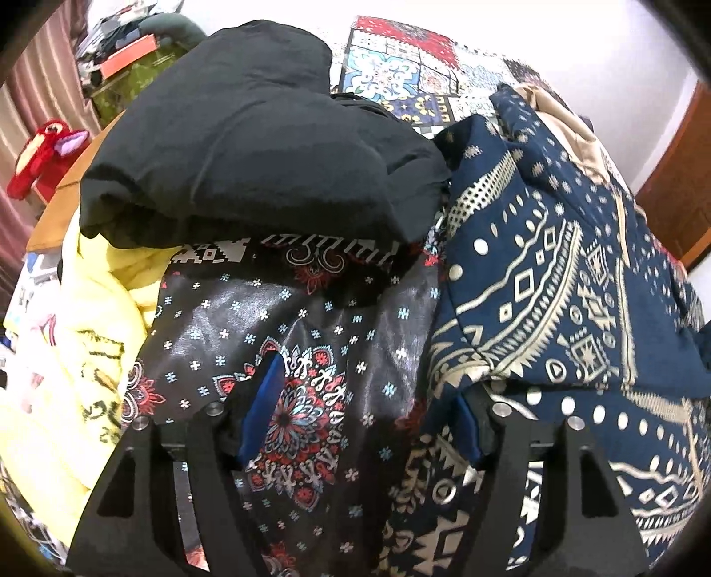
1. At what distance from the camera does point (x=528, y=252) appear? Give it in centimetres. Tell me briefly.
Measured from the camera, point (x=528, y=252) is 14.3 centimetres away.
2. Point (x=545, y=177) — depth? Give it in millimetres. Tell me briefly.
The camera sees point (x=545, y=177) at a depth of 176 millimetres.
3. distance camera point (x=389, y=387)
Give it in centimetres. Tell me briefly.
The range from the camera to point (x=389, y=387) is 12.2 centimetres.
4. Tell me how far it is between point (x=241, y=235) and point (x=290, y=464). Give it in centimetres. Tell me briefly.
distance from point (x=241, y=235) to point (x=290, y=464) is roughly 15.1 centimetres
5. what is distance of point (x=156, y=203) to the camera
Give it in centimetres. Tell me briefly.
The distance from the camera to point (x=156, y=203) is 10.6 centimetres.
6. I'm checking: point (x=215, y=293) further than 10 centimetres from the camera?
yep
